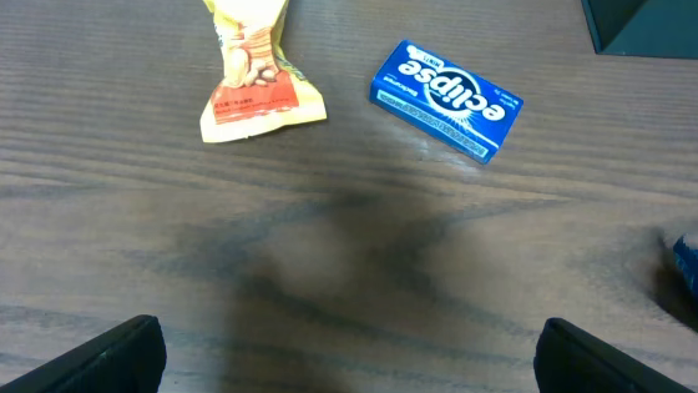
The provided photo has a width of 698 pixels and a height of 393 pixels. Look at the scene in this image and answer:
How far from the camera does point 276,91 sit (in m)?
0.209

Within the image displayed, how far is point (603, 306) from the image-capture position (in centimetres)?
19.9

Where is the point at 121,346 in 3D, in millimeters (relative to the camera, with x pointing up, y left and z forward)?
(-30, 45, 79)

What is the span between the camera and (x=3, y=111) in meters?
0.226

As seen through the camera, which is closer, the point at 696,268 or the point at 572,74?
the point at 696,268

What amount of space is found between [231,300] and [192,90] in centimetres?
12.5

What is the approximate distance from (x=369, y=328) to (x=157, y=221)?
4.69 inches

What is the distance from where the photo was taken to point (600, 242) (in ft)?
0.696

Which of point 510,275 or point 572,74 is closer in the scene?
point 510,275

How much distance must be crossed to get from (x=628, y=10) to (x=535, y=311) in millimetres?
182

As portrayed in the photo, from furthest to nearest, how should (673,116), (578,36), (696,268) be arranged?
(578,36) → (673,116) → (696,268)

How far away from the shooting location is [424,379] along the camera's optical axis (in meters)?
0.183

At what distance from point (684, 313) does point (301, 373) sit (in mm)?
190

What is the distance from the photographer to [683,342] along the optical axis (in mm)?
194

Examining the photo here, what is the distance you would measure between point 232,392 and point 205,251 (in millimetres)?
67

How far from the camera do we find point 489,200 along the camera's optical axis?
21.8 centimetres

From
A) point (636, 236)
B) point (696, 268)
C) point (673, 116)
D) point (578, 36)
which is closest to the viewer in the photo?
point (696, 268)

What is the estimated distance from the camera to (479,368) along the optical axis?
7.32 inches

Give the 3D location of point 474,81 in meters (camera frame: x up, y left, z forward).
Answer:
(0.062, -0.068, 0.220)

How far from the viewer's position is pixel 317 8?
0.266 m

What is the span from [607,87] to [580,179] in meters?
0.071

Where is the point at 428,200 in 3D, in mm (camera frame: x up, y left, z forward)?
(-2, -42, 217)

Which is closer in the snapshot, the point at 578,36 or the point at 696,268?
the point at 696,268
